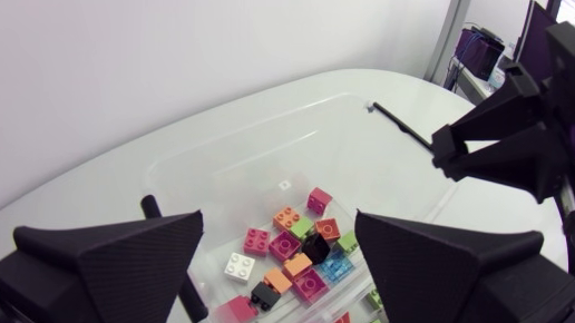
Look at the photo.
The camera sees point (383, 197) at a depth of 33.7 centimeters.
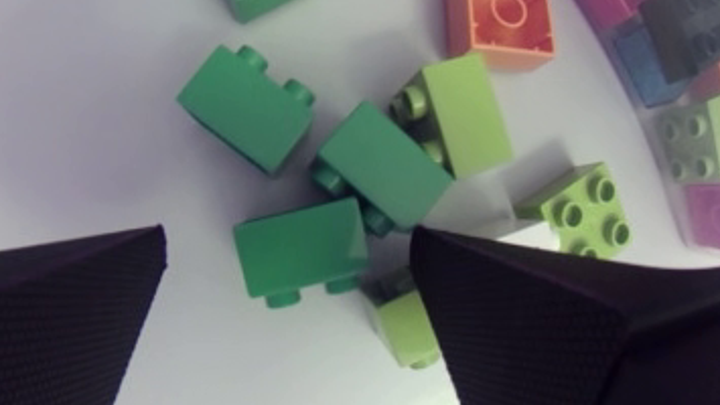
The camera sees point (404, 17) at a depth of 15.0 centimeters.
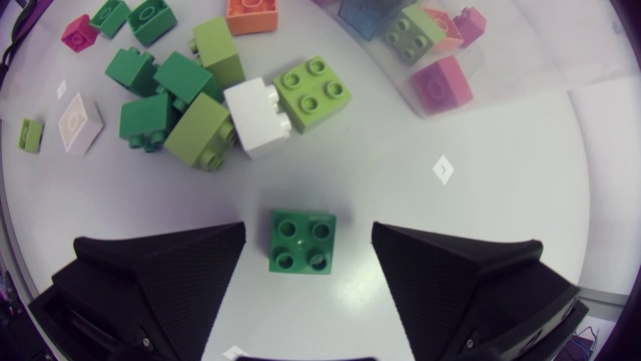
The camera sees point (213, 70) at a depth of 10.3 centimeters.
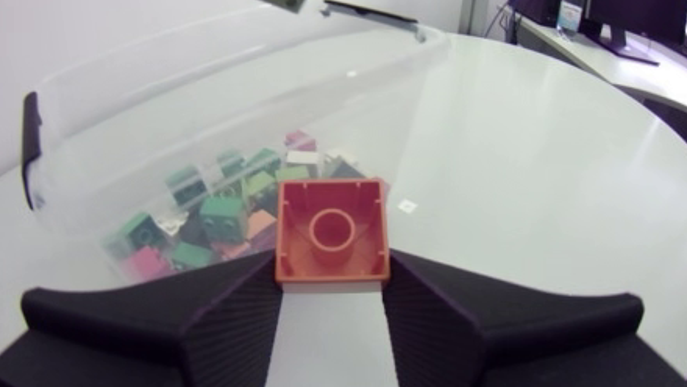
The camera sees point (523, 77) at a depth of 64.4 centimeters.
